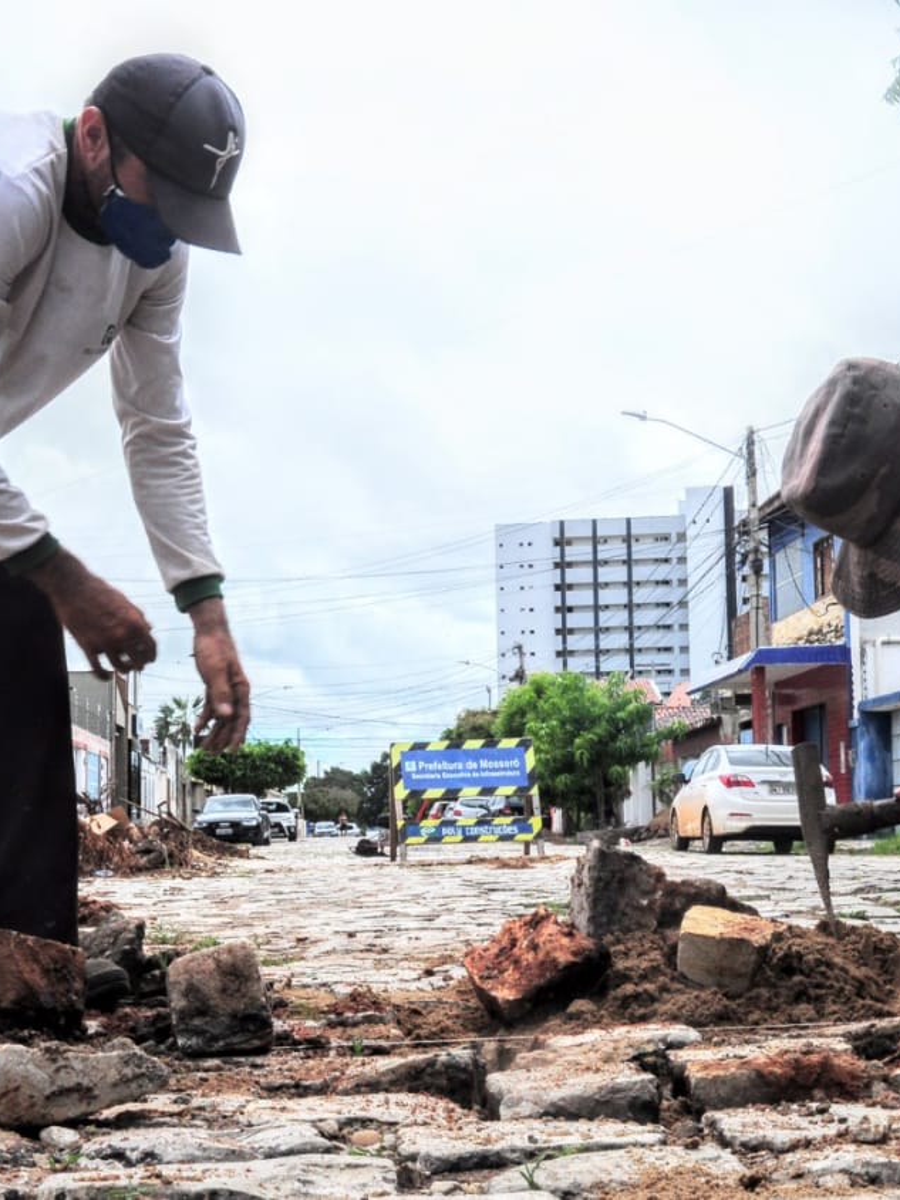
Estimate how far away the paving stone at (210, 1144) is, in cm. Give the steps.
Edges: (79, 1154), (339, 1144)
Actual size ~ 38.8 cm
Apparent size = sqrt((339 - 79)**2 + (1154 - 1144)**2) = 260 px
Focal length ~ 1670 px
Distance = focal length * actual size / apparent size = 1670 * 38.8 / 260 = 249.2 cm
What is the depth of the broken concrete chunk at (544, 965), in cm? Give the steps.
Edges: (480, 1003), (599, 942)
Actual size ~ 32.8 cm
Apparent size = sqrt((599 - 480)**2 + (1003 - 942)**2) = 134 px
Distance = focal length * actual size / apparent size = 1670 * 32.8 / 134 = 408.8 cm
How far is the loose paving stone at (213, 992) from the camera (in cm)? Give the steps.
Edges: (227, 942), (226, 1055)
Actual size ~ 24.3 cm
Apparent size = sqrt((227 - 226)**2 + (1055 - 942)**2) = 113 px
Distance = focal length * actual size / apparent size = 1670 * 24.3 / 113 = 359.1 cm
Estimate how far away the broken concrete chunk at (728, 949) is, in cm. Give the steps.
Edges: (677, 936), (762, 959)
Actual size ~ 21.6 cm
Apparent size = sqrt((762 - 677)**2 + (959 - 936)**2) = 88 px
Distance = focal length * actual size / apparent size = 1670 * 21.6 / 88 = 409.9 cm
